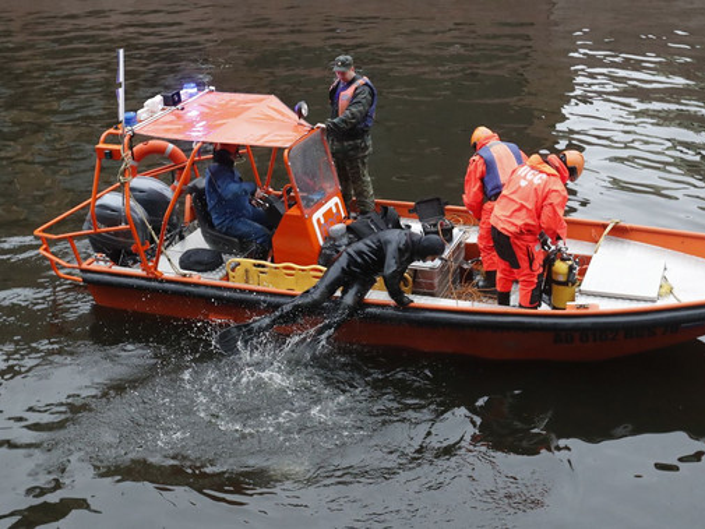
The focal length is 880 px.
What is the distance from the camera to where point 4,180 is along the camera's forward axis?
13261mm

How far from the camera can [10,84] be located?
17.9m

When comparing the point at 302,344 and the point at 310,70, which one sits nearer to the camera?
the point at 302,344

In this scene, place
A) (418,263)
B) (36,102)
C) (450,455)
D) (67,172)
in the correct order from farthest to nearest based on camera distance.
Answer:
(36,102) → (67,172) → (418,263) → (450,455)

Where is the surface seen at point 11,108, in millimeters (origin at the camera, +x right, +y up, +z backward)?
(-6350, 2916, -16516)

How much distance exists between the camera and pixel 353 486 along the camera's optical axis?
6.68 m

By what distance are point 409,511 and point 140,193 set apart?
4772 millimetres

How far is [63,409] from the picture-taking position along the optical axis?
7.80 metres

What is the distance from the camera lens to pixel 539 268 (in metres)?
7.83

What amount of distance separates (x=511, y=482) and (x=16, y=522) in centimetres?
370

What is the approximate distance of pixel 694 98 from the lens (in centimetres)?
1569

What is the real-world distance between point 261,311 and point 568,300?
2.91 meters

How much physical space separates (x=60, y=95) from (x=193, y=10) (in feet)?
28.2

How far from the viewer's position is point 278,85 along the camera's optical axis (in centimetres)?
1740

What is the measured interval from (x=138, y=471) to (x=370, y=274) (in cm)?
265

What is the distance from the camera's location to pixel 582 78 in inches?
682

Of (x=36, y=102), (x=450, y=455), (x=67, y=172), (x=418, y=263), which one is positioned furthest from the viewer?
(x=36, y=102)

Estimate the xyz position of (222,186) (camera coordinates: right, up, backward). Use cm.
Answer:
(-131, 79, -890)

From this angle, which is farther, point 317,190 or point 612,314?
point 317,190

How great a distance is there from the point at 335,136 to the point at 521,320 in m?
3.33

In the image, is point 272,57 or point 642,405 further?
point 272,57

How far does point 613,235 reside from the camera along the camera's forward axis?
9117 millimetres

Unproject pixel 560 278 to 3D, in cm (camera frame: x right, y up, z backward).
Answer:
(188, -13, -788)
